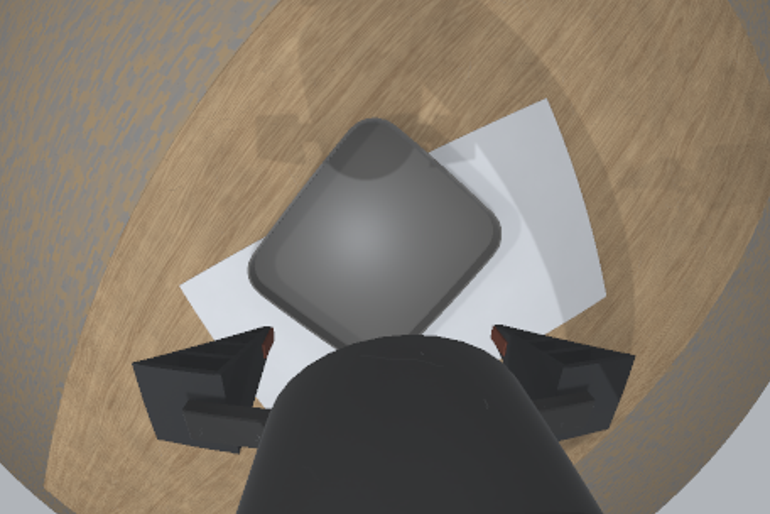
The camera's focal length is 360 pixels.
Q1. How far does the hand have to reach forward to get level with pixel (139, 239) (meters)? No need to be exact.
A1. 0.21

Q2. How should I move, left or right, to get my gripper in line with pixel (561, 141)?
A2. right

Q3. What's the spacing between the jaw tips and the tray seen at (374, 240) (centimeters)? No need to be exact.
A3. 21

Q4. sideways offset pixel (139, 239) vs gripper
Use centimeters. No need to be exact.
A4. 26 left

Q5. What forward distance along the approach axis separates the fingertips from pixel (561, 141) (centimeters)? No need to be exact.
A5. 21

